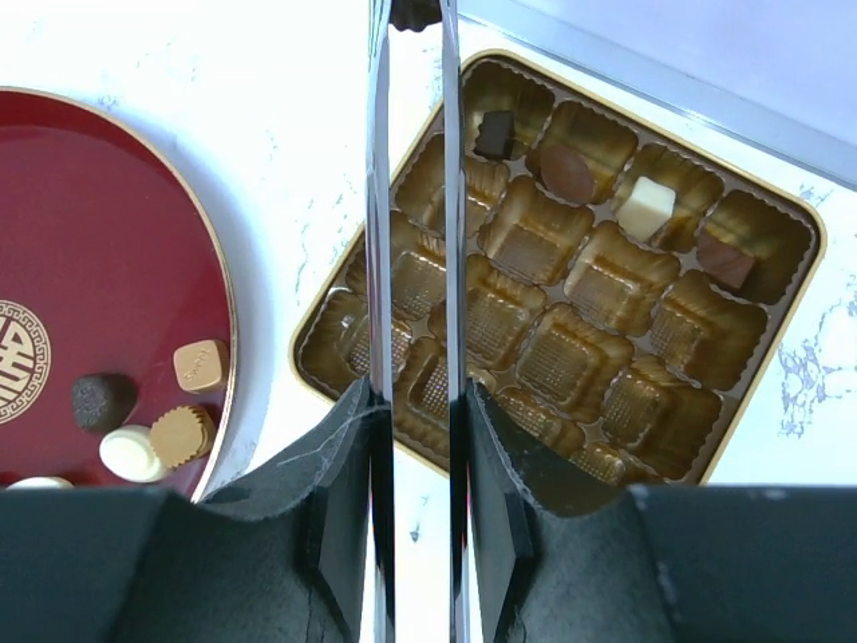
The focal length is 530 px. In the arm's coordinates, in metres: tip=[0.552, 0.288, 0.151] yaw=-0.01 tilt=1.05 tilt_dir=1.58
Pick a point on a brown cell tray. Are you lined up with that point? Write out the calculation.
Brown cell tray: pixel (613, 348)
Spot straight below the gripper: (430, 406)
Offset right in the picture ≈ 0.086 m
Offset up in the picture ≈ 0.025 m
Picture right, in the arm's axes = (cos(yaw), sin(yaw)) = (cos(-0.01), sin(-0.01)) = (1.000, -0.010)
Picture up, in the arm's axes = (-sin(yaw), cos(yaw)) = (0.010, 1.000)
Move = offset right × picture right + offset up × picture up = 0.086 × (1.000, -0.010) + 0.025 × (0.010, 1.000) = (0.086, 0.024) m
Target = tip + move = (0.552, 0.288) + (0.086, 0.024) = (0.638, 0.312) m
Distance to move = √(0.086² + 0.024²) = 0.089 m
Lined up (within 0.02 m)? 0.089 ≥ 0.02, so no
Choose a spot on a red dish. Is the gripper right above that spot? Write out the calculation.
Red dish: pixel (114, 280)
Spot straight below the gripper: (430, 406)
Offset right in the picture ≈ -0.178 m
Offset up in the picture ≈ 0.071 m
Picture right, in the arm's axes = (cos(yaw), sin(yaw)) = (cos(-0.01), sin(-0.01)) = (1.000, -0.010)
Picture up, in the arm's axes = (-sin(yaw), cos(yaw)) = (0.010, 1.000)
Move = offset right × picture right + offset up × picture up = -0.178 × (1.000, -0.010) + 0.071 × (0.010, 1.000) = (-0.177, 0.073) m
Target = tip + move = (0.552, 0.288) + (-0.177, 0.073) = (0.375, 0.361) m
Distance to move = √((-0.177)² + 0.073²) = 0.191 m
Lined up (within 0.02 m)? 0.191 ≥ 0.02, so no
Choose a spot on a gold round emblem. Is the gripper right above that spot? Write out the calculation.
Gold round emblem: pixel (24, 347)
Spot straight below the gripper: (430, 406)
Offset right in the picture ≈ -0.227 m
Offset up in the picture ≈ 0.034 m
Picture right, in the arm's axes = (cos(yaw), sin(yaw)) = (cos(-0.01), sin(-0.01)) = (1.000, -0.010)
Picture up, in the arm's axes = (-sin(yaw), cos(yaw)) = (0.010, 1.000)
Move = offset right × picture right + offset up × picture up = -0.227 × (1.000, -0.010) + 0.034 × (0.010, 1.000) = (-0.227, 0.036) m
Target = tip + move = (0.552, 0.288) + (-0.227, 0.036) = (0.325, 0.324) m
Distance to move = √((-0.227)² + 0.036²) = 0.230 m
Lined up (within 0.02 m)? 0.230 ≥ 0.02, so no
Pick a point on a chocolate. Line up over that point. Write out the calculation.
Chocolate: pixel (496, 139)
Spot straight below the gripper: (430, 406)
Offset right in the picture ≈ 0.034 m
Offset up in the picture ≈ 0.127 m
Picture right, in the arm's axes = (cos(yaw), sin(yaw)) = (cos(-0.01), sin(-0.01)) = (1.000, -0.010)
Picture up, in the arm's axes = (-sin(yaw), cos(yaw)) = (0.010, 1.000)
Move = offset right × picture right + offset up × picture up = 0.034 × (1.000, -0.010) + 0.127 × (0.010, 1.000) = (0.035, 0.127) m
Target = tip + move = (0.552, 0.288) + (0.035, 0.127) = (0.587, 0.415) m
Distance to move = √(0.035² + 0.127²) = 0.132 m
Lined up before moving (within 0.02 m)? 0.132 ≥ 0.02, so no
